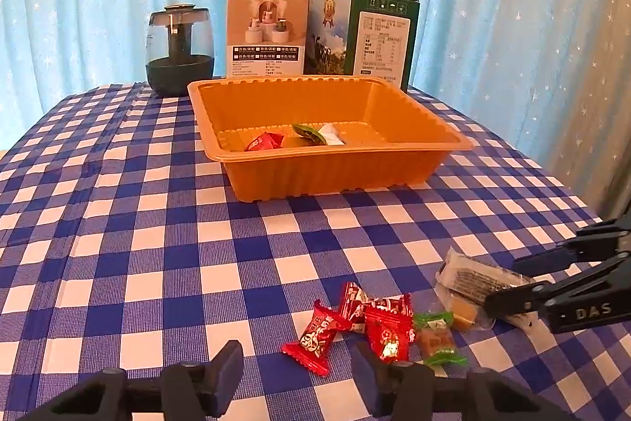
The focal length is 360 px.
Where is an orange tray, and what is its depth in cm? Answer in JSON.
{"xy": [399, 156], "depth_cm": 32.7}
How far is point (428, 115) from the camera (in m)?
0.384
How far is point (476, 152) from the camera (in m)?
0.480
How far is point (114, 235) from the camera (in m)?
0.280
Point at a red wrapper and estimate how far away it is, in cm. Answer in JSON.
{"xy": [264, 140], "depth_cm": 36.0}
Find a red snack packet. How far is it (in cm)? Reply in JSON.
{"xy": [309, 350], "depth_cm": 20.4}
